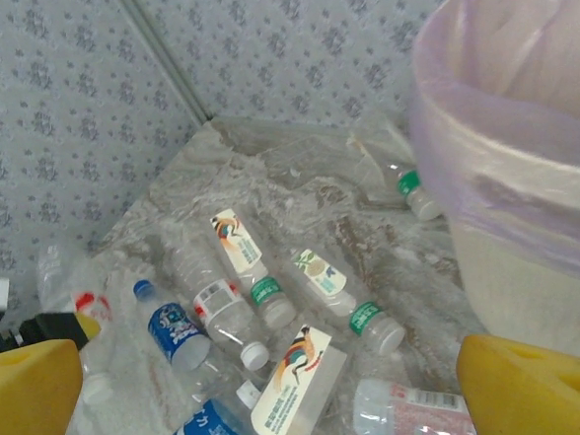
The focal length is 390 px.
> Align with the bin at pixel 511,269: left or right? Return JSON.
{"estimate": "right"}
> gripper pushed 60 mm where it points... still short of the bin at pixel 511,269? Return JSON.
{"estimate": true}
